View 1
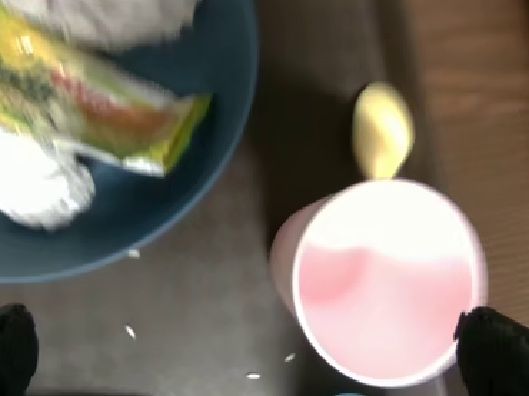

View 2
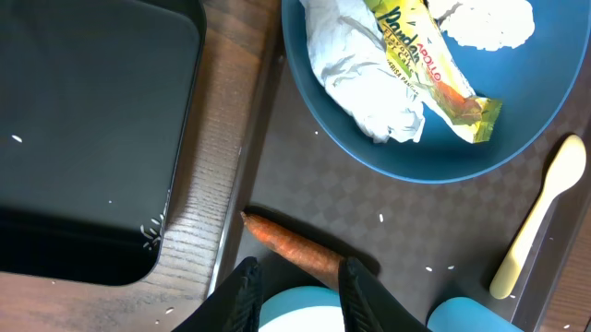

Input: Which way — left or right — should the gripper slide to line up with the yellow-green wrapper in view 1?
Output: left
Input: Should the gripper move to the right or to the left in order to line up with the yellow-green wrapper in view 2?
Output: right
